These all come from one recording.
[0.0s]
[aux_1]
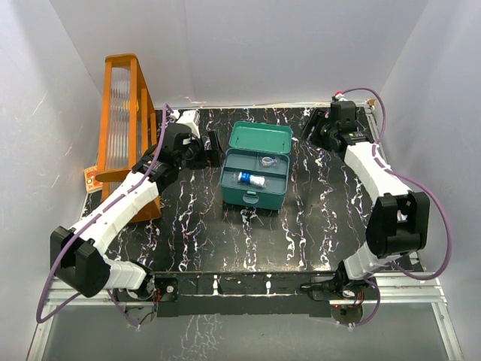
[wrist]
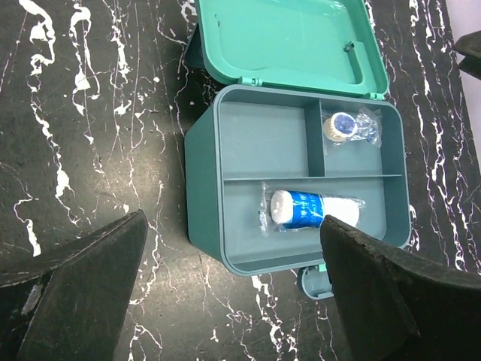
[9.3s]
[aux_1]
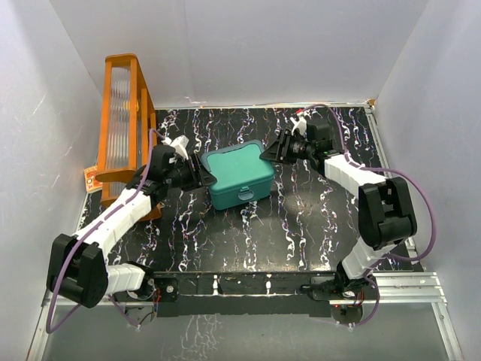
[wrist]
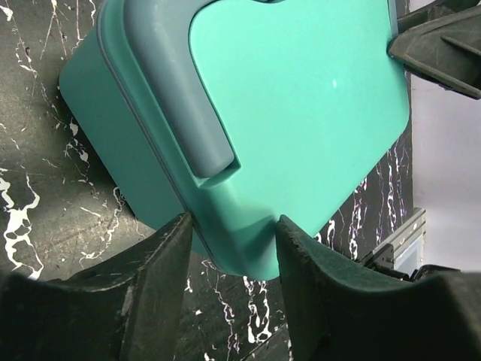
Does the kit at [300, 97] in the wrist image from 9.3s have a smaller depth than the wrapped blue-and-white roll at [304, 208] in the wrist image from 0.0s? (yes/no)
Yes.
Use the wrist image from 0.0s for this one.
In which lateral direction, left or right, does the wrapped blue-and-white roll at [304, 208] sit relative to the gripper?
Right.
